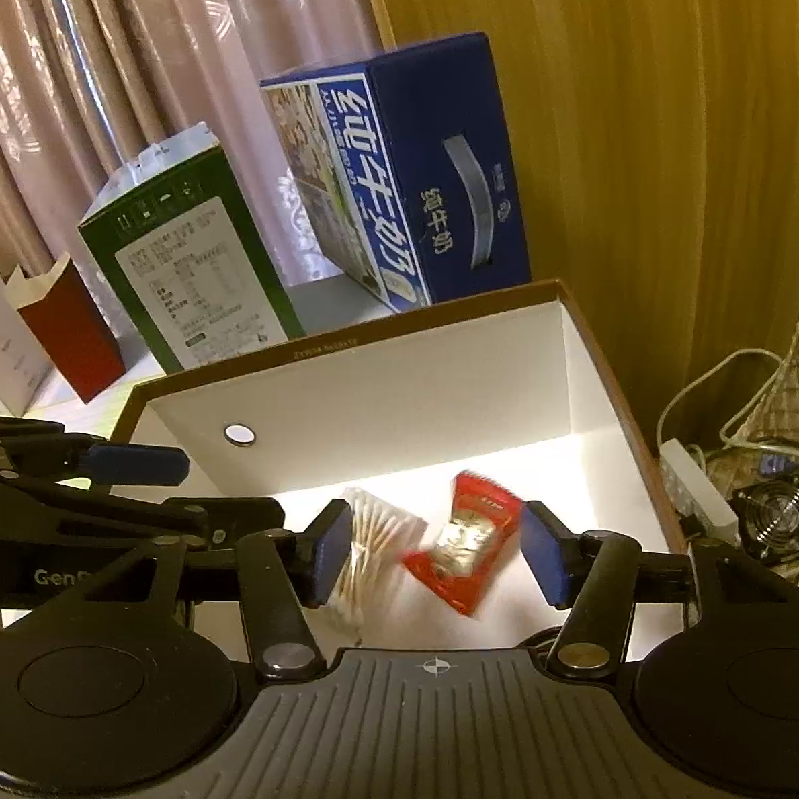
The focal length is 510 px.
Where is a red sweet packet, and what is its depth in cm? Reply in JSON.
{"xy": [457, 566], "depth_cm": 24.7}
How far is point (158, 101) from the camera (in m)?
1.01
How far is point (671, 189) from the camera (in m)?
0.48
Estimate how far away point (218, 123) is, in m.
1.09
